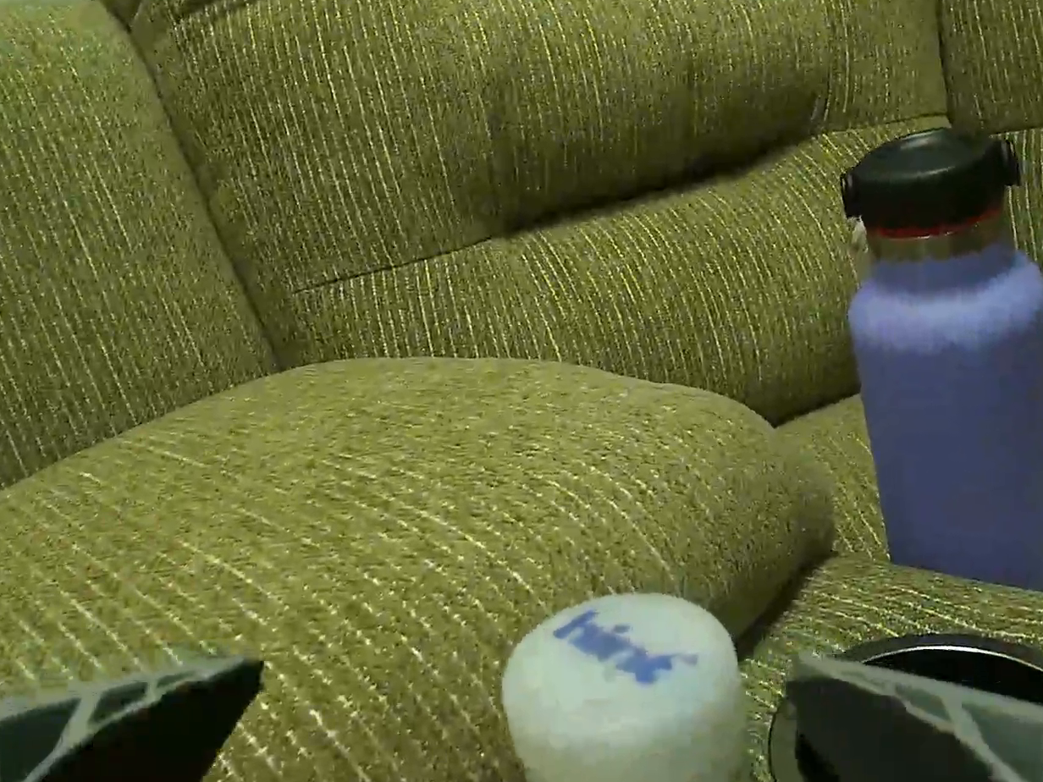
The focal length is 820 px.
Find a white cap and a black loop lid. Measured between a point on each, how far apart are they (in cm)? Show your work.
White cap: pixel (622, 692), depth ≈ 10.9 cm
Black loop lid: pixel (930, 179), depth ≈ 25.5 cm
Gap in the image plane ≈ 16.8 cm
Depth gap = 25.5 − 10.9 = 14.6 cm
Straight-line distance = √(gap in the image plane² + depth gap²) = √(16.8² + 14.6²) = 22.3 cm
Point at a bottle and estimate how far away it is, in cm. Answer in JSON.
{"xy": [953, 325], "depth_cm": 27.0}
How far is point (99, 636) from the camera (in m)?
0.226
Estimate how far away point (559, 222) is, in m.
0.637
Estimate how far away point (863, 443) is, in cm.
55.8
